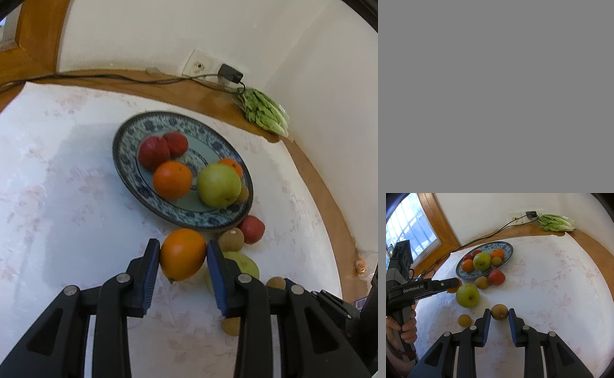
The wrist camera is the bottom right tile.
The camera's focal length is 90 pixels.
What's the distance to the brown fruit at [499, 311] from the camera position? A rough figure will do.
0.11 metres
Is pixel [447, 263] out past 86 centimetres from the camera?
No
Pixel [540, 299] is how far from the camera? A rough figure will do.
0.13 metres
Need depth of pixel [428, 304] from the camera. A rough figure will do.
0.21 metres
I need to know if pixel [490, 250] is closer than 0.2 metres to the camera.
No
